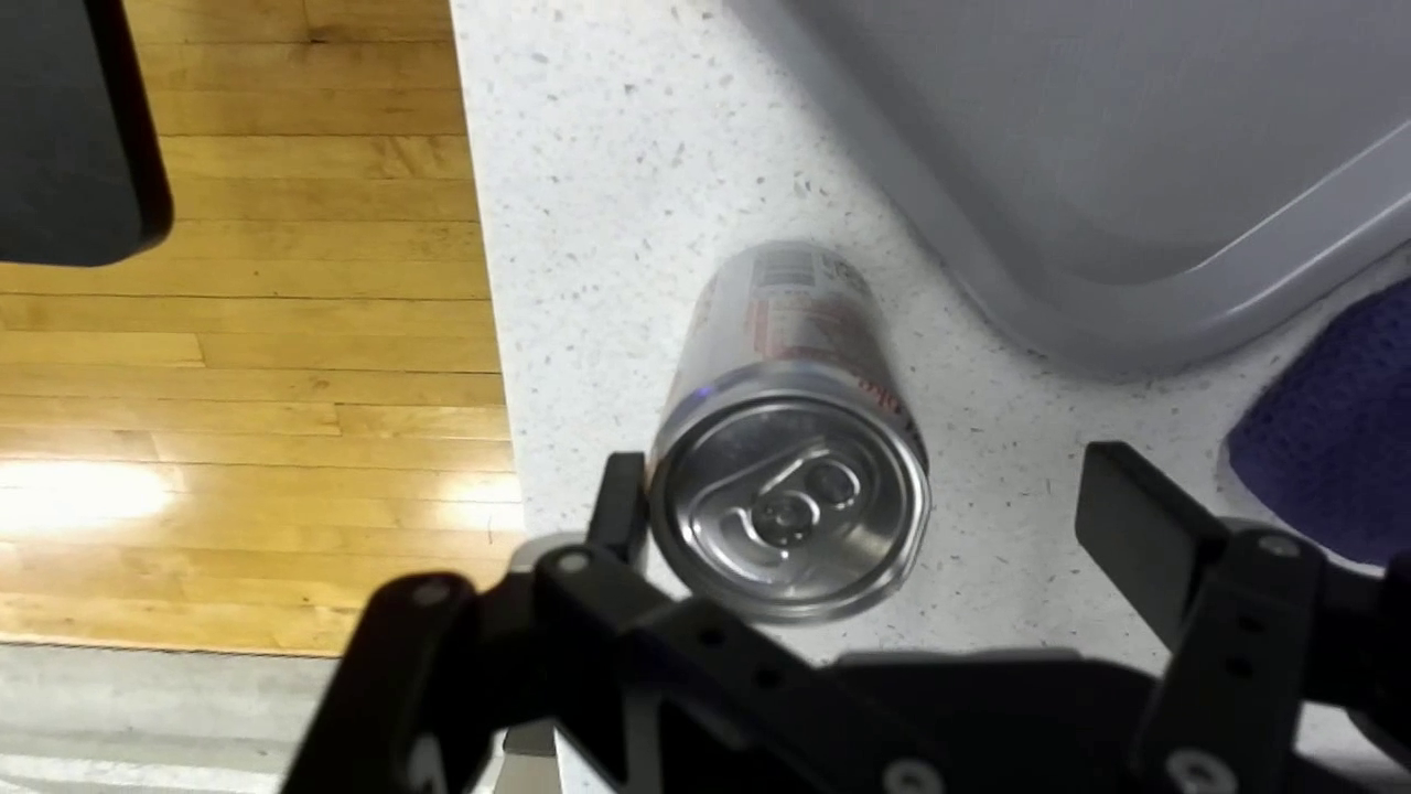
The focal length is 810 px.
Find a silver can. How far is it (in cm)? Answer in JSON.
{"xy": [790, 489], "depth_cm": 15.2}
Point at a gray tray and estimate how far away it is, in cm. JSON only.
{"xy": [1139, 156], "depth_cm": 21.8}
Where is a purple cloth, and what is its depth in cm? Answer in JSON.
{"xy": [1320, 439], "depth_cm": 22.6}
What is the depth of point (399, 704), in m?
0.089
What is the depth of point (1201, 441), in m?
0.251
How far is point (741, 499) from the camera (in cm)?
15.3
